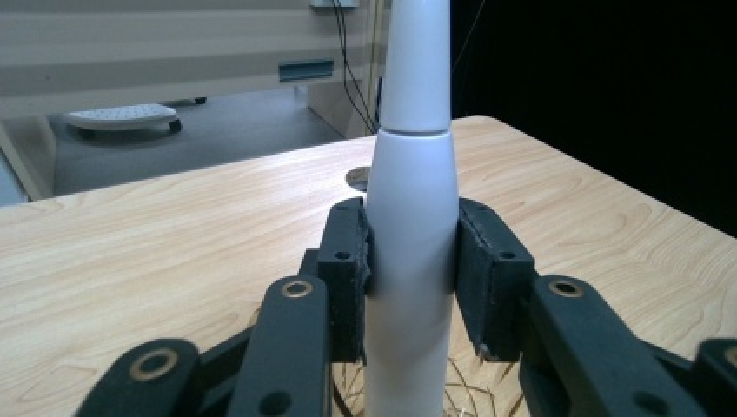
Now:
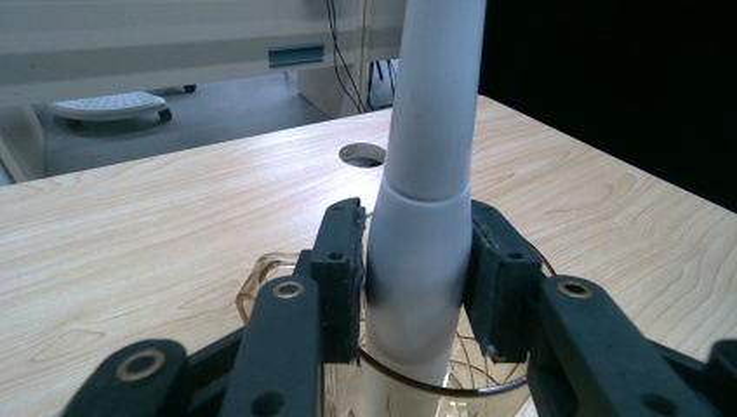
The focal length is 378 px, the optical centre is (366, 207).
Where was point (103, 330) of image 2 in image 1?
[95, 367]
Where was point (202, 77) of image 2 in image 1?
[213, 90]
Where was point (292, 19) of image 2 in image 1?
[303, 35]
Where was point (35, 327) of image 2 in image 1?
[25, 362]
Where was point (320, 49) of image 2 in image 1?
[330, 64]
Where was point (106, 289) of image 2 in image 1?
[102, 320]
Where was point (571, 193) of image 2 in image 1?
[583, 224]
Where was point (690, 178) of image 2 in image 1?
[705, 202]
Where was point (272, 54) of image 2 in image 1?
[282, 69]
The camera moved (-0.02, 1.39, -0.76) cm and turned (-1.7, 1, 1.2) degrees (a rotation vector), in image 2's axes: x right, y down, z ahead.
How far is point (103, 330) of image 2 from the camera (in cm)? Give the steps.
Match in image 1: (95, 367)
Lens distortion: small
With the camera's turn undone = (95, 367) rotated by (1.7, -1, -1.2) degrees = (92, 362)
Shift in y = 362 - 330 = 32 px
Pixels from centre = 362 - 207 = 155 px
Depth = (focal length * move down - pixels from centre * move ahead) / shift = (378 * 1.39 - 155 * (-0.76)) / 32 = (525.42 - (-117.8)) / 32 = 643.22 / 32 = 20.1 cm
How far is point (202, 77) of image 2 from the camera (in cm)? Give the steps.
Match in image 1: (213, 90)
Lens distortion: small
With the camera's turn undone = (213, 90) rotated by (1.7, -1, -1.2) degrees = (201, 80)
Shift in y = 80 - 77 = 3 px, too small to triangulate
Depth ≈ 118.9 cm
